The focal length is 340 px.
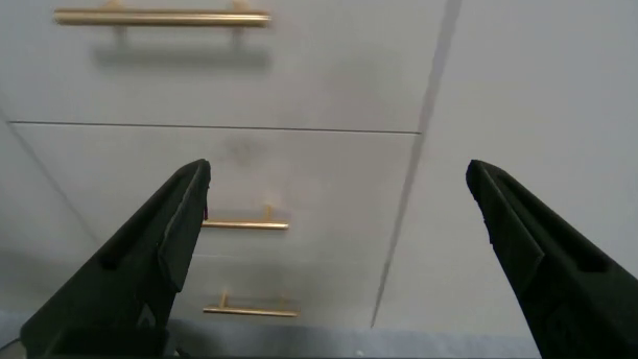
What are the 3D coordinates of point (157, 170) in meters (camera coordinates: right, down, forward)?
(-0.172, -0.010, 0.362)

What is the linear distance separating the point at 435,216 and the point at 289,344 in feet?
1.43

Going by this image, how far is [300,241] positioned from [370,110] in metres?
0.22

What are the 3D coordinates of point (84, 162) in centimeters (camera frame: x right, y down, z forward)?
(-24.7, -1.8, 35.5)

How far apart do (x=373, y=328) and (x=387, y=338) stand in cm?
3.3

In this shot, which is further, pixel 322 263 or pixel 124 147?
pixel 322 263

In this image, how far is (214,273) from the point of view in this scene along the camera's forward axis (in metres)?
0.53

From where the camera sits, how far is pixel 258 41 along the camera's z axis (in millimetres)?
258

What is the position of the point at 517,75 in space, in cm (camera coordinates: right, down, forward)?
(15.9, -8.4, 27.4)

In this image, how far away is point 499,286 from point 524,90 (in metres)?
0.37

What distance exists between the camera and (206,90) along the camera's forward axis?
29.0 centimetres

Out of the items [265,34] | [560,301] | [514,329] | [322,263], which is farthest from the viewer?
[514,329]

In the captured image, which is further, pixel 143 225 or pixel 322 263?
pixel 322 263

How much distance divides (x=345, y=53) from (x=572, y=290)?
0.23m

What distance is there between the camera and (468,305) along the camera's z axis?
0.59m

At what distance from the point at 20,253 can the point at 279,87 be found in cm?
50.2

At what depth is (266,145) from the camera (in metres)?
0.33

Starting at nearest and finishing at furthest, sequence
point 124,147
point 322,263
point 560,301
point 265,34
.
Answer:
point 560,301 → point 265,34 → point 124,147 → point 322,263

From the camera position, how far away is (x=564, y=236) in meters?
0.08

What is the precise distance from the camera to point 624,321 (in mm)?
63

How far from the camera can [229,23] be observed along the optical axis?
21.9 centimetres

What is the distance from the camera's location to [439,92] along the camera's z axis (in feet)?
0.94

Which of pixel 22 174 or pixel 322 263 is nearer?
pixel 22 174
